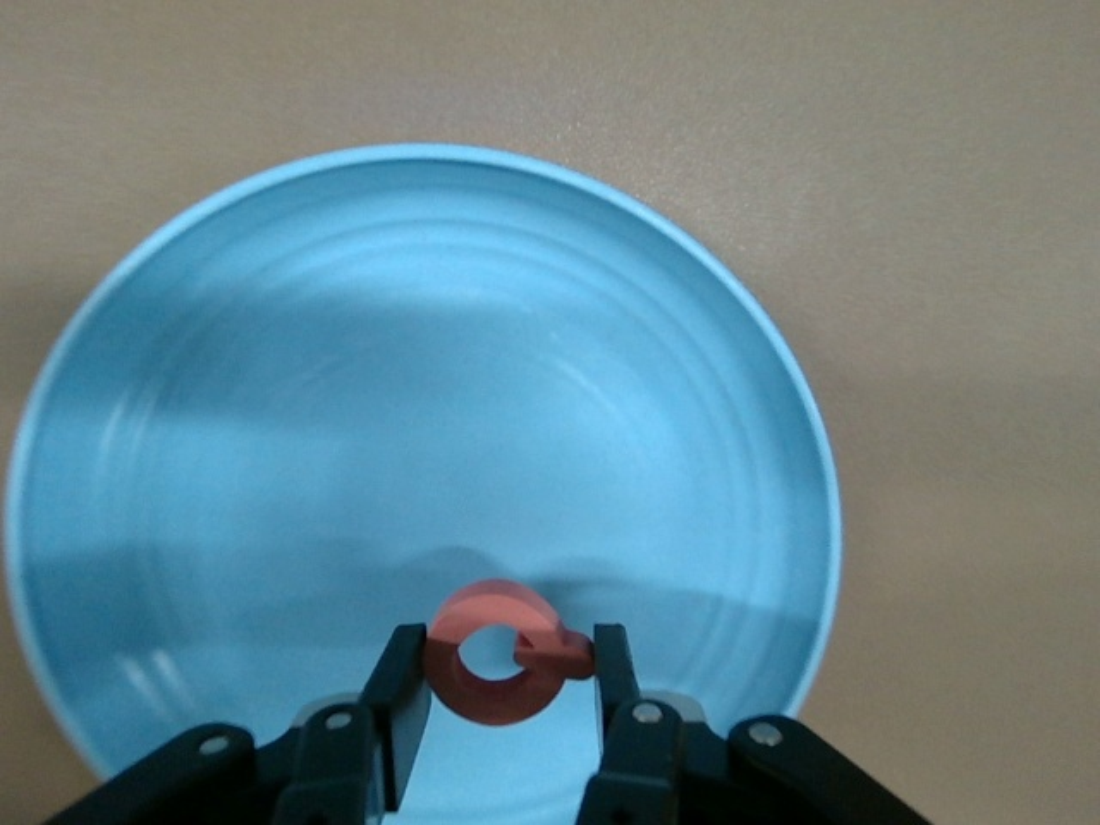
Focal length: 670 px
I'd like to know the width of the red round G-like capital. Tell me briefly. 0.032 meters or so.
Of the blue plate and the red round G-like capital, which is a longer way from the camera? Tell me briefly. It's the blue plate.
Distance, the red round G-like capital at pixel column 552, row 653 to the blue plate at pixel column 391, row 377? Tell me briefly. 0.078 meters
